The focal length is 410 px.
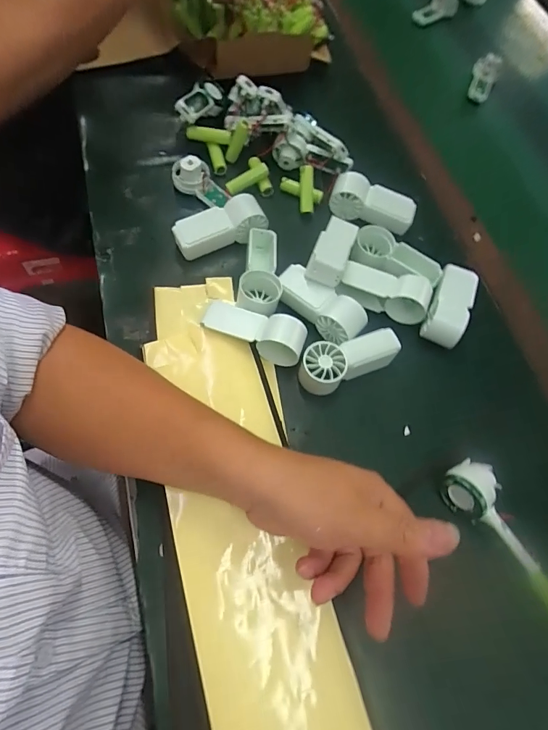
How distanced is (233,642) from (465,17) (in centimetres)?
97.8

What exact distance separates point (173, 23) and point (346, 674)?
2.502 feet

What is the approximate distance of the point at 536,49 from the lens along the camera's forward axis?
747 mm

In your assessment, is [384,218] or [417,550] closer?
[417,550]

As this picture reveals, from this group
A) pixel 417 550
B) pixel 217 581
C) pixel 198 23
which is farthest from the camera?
pixel 198 23

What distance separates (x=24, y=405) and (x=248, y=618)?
8.67 inches

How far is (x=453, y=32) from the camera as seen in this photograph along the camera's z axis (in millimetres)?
715

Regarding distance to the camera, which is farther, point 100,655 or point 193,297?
point 193,297

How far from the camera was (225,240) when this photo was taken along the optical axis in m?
0.418

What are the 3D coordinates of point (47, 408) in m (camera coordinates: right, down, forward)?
(-0.161, 0.031, 0.292)

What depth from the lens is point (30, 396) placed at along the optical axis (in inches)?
11.32

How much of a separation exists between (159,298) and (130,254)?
0.065m

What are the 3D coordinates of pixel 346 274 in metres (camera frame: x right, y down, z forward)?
(0.072, -0.090, 0.407)

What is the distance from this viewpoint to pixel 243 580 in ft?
1.002

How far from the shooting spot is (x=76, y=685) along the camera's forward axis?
0.841 ft

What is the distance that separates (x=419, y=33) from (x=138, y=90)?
20.00 inches

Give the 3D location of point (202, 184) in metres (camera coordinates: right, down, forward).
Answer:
(-0.078, -0.198, 0.451)

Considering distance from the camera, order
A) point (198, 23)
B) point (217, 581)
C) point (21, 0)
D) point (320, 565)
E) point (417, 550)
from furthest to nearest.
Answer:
point (198, 23) → point (21, 0) → point (217, 581) → point (320, 565) → point (417, 550)

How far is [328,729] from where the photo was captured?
0.898 ft

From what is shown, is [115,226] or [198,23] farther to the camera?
[198,23]

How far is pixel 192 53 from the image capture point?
19.67 inches

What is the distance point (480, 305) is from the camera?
40.2 centimetres

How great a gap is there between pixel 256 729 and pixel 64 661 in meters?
0.130
